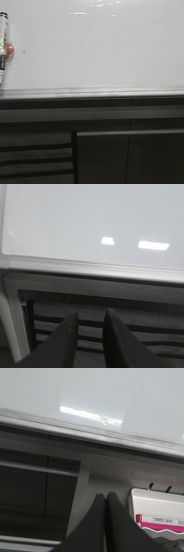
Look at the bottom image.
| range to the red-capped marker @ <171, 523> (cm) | 37 |
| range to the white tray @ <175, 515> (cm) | 38 |
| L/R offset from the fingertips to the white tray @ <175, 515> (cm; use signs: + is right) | +14 |
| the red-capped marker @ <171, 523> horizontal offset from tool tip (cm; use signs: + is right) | +13 |
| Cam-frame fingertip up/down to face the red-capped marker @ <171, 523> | down |
